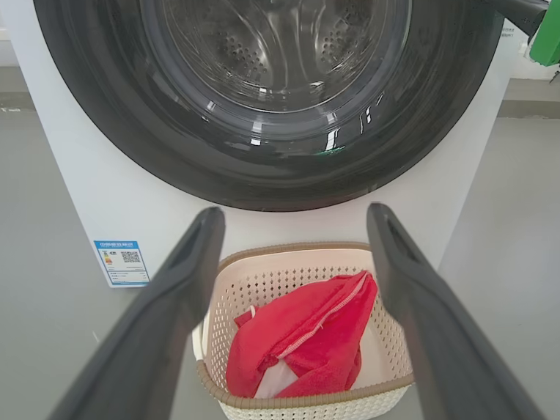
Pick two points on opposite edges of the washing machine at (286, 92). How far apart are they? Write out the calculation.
Actual size ≈ 59.9 cm
Endpoints: (30, 92), (502, 92)
Apparent size = 502 - 30 = 472 px
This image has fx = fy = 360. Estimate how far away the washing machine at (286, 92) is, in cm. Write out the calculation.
Distance = focal length · actual size / apparent size = 360 · 59.9 / 472 = 45.7 cm
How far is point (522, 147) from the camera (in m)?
1.19
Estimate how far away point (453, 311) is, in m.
0.07
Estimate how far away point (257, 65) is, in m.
0.48
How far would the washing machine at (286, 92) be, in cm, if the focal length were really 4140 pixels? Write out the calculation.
Distance = focal length · actual size / apparent size = 4140 · 59.9 / 472 = 525.4 cm
